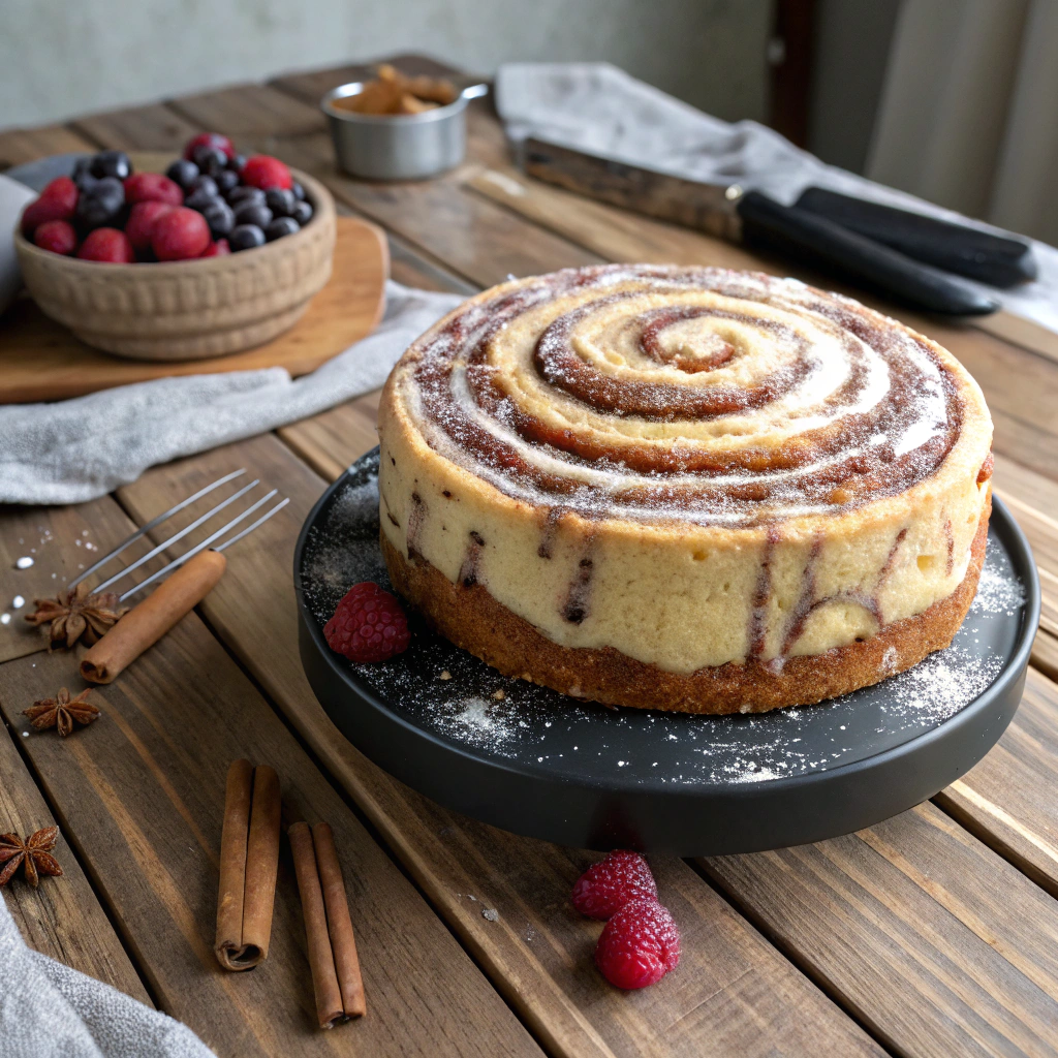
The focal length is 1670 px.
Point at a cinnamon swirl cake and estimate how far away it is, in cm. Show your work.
Pixel: (684, 486)
Edge pixels: (383, 460), (988, 511)
Span in the image = √((988 - 383)² + (511 - 460)²) = 607 px
Physical span ≈ 20.8 cm
Distance from the camera = focal length · physical span / span in the image = 1670 · 20.8 / 607 = 57.2 cm
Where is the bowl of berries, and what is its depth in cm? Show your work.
Pixel: (177, 250)
Edge pixels: (18, 256), (333, 240)
Span in the image = √((333 - 18)² + (256 - 240)²) = 315 px
Physical span ≈ 14.9 cm
Distance from the camera = focal length · physical span / span in the image = 1670 · 14.9 / 315 = 79.0 cm
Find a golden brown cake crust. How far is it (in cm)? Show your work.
Pixel: (668, 687)
Edge pixels: (398, 589), (948, 645)
Span in the image = √((948 - 398)² + (645 - 589)²) = 553 px
Physical span ≈ 18.8 cm
Distance from the camera = focal length · physical span / span in the image = 1670 · 18.8 / 553 = 56.8 cm
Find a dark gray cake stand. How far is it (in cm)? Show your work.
Pixel: (659, 750)
Edge pixels: (315, 692), (993, 745)
Span in the image = √((993 - 315)² + (745 - 692)²) = 680 px
Physical span ≈ 22.6 cm
Distance from the camera = focal length · physical span / span in the image = 1670 · 22.6 / 680 = 55.5 cm
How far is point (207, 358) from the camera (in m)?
0.820
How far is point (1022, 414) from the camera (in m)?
0.791
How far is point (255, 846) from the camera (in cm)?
56.0
